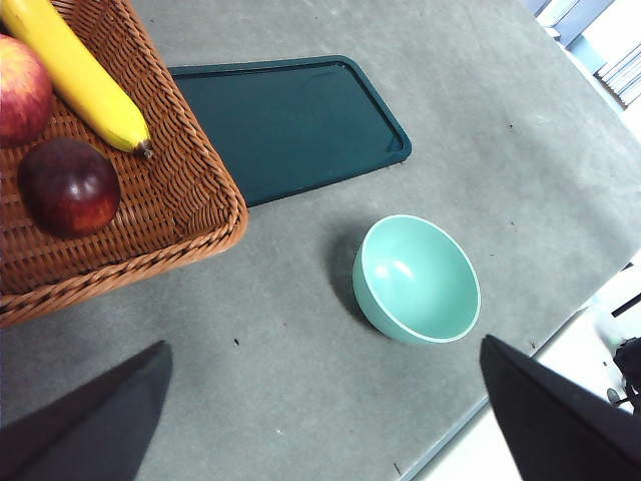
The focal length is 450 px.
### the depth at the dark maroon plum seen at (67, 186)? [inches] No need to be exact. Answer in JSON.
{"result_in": 11}

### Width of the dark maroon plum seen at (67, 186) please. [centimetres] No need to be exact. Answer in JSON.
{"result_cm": 6}

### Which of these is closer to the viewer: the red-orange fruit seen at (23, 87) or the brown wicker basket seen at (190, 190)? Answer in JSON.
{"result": "red-orange fruit"}

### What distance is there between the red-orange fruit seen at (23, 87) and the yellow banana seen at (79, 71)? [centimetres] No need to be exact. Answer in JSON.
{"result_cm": 5}

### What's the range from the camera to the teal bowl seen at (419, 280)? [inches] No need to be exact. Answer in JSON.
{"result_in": 18}

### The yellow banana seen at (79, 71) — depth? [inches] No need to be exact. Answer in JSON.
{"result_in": 14}

